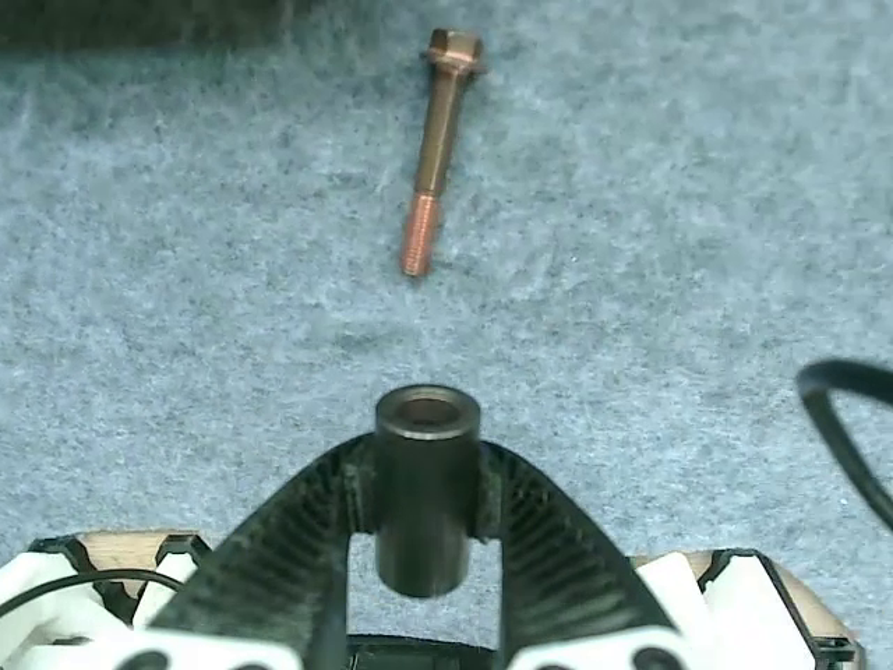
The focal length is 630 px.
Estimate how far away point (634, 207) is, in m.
0.207
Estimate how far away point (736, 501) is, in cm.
24.3
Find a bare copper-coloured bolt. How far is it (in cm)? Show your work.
Pixel: (454, 52)
Opposite edges: (428, 272), (457, 32)
Apparent size = sqrt((457 - 428)^2 + (272 - 32)^2) = 242 px
Physical size ≈ 7.5 cm
Depth = focal length * physical size / apparent size = 630 * 7.5 / 242 = 19.5 cm
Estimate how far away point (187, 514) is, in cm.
25.7
